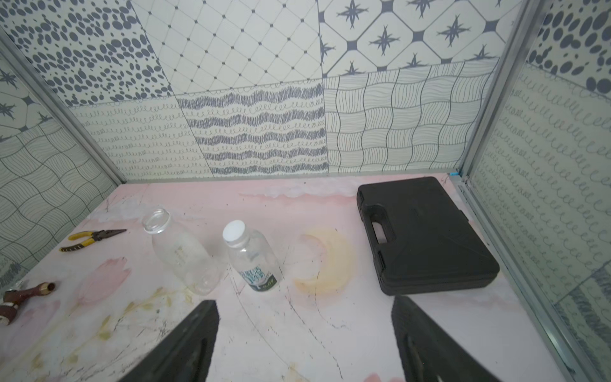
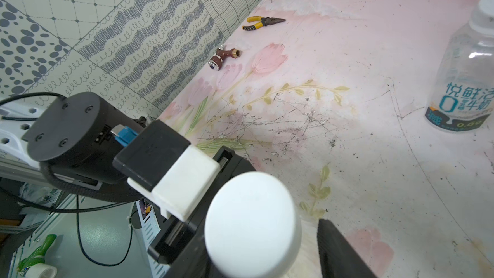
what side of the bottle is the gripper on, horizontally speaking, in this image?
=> left
